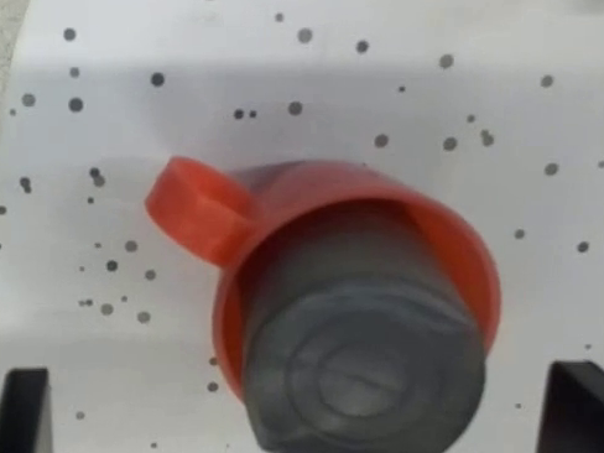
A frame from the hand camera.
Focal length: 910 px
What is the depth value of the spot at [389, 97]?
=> 21 centimetres.
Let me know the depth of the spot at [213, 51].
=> 20 centimetres.
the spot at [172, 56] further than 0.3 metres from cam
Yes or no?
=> No.
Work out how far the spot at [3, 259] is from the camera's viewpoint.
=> 21 centimetres.
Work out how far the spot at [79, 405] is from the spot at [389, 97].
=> 11 centimetres.
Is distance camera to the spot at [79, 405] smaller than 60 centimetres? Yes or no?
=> Yes.
